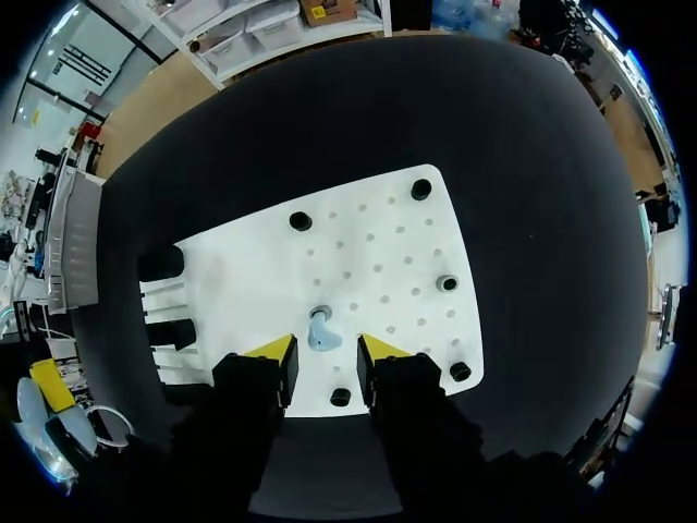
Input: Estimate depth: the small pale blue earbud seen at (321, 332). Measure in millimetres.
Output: Roughly 115 millimetres from the viewpoint.
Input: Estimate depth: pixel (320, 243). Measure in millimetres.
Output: Roughly 149 millimetres from the viewpoint.
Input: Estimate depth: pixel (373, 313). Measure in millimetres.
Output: Roughly 138 millimetres from the viewpoint.
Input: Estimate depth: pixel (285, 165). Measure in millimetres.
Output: Roughly 167 millimetres from the viewpoint.
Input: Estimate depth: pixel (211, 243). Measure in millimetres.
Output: Roughly 166 millimetres from the viewpoint.
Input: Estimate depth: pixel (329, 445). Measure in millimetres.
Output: Roughly 138 millimetres from the viewpoint.
